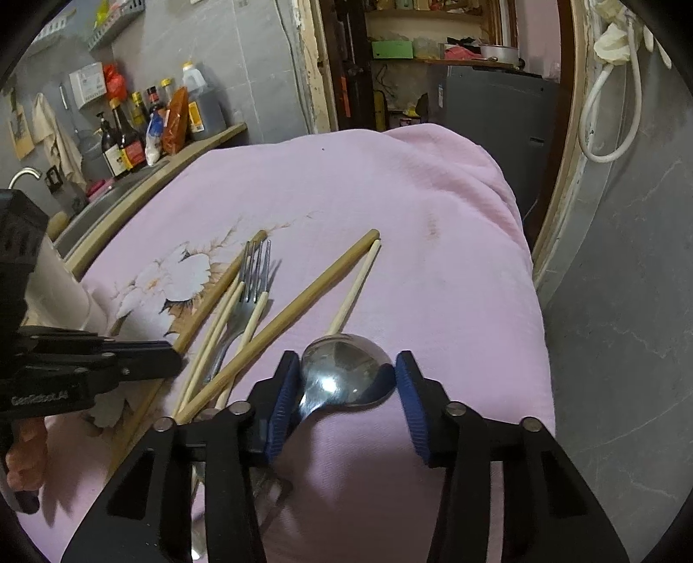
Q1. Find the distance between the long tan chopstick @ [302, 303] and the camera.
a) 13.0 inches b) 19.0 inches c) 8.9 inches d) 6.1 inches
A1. d

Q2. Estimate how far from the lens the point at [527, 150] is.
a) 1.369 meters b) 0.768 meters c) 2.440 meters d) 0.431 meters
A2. b

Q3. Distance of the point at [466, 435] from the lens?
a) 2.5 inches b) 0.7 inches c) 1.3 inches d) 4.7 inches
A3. a

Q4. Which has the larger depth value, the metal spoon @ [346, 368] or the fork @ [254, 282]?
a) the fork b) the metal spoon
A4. a

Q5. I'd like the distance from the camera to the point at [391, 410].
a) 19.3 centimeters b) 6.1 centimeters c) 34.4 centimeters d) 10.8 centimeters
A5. d

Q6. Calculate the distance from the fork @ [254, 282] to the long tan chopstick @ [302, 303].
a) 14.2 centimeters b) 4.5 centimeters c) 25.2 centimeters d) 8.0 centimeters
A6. b

